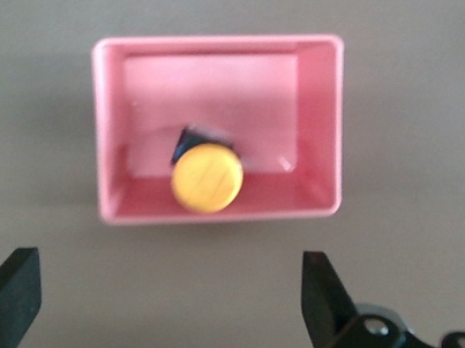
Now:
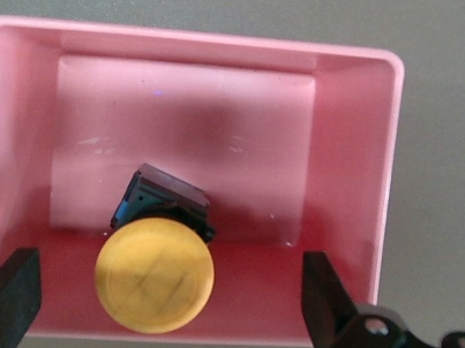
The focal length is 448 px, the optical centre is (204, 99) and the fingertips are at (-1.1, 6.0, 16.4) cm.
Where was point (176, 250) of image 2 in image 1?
[219, 160]
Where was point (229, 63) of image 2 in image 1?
[237, 52]
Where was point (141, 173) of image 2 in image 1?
[187, 127]
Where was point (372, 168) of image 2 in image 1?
[329, 108]
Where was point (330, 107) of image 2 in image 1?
[306, 74]
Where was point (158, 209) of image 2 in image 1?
[204, 141]
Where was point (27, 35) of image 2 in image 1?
[114, 48]
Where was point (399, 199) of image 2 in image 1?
[362, 134]
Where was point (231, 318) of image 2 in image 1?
[254, 205]
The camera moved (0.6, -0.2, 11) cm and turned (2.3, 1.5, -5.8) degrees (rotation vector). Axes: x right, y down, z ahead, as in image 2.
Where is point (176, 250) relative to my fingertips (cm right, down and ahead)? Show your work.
Match in image 1: (219, 160)
Lens distortion: small
Without the rotation = (219, 160) rotated by (-2.3, -1.5, 5.8) degrees = (200, 179)
Shift in y = 179 - 250 = -71 px
Pixels from centre = 179 - 99 = 80 px
Depth = (focal length * move down - pixels from centre * move ahead) / shift = (448 * (-0.2) - 80 * 11) / (-71) = (-89.6 - 880) / (-71) = -969.6 / (-71) = 13.7 cm
Right of the camera = (x - centre x) * depth / focal length = (176 - 204) * 13.7 / 448 = -0.9 cm
Down from the camera = (y - centre y) * depth / focal length = (250 - 99) * 13.7 / 448 = 4.6 cm
Offset = (right, down, depth) - fingertips = (-0.9, 4.6, 13.7) - (-1.1, 6.0, 16.4) = (0.2, -1.4, -2.7) cm
Is that point where the fingertips would close? maybe
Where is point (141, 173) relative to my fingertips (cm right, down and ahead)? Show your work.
Match in image 1: (187, 127)
Lens distortion: small
Without the rotation = (187, 127) rotated by (-2.3, -1.5, 5.8) degrees = (172, 143)
Shift in x = 172 - 141 = 31 px
Pixels from centre = 172 - 204 = -32 px
Depth = (focal length * move right - pixels from centre * move ahead) / shift = (448 * 0.6 - (-32) * 11) / 31 = (268.8 - (-352)) / 31 = 620.8 / 31 = 20.0 cm
Right of the camera = (x - centre x) * depth / focal length = (141 - 204) * 20.0 / 448 = -2.8 cm
Down from the camera = (y - centre y) * depth / focal length = (173 - 99) * 20.0 / 448 = 3.3 cm
Offset = (right, down, depth) - fingertips = (-2.8, 3.3, 20.0) - (-1.1, 6.0, 16.4) = (-1.7, -2.7, 3.6) cm
Is that point where the fingertips would close? no
